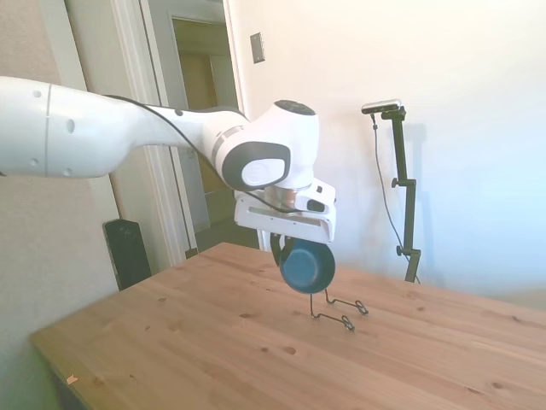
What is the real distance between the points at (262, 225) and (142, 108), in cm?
30.1
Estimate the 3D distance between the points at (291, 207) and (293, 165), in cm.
8.5
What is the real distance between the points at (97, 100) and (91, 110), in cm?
2.4
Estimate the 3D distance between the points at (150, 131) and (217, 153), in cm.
11.0
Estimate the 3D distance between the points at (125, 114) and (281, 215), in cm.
32.3
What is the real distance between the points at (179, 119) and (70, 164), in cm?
19.6
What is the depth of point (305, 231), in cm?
64.0
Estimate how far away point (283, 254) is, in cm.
69.7
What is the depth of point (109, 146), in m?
0.40
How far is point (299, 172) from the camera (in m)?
0.56
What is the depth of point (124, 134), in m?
0.42
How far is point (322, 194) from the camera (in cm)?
59.8
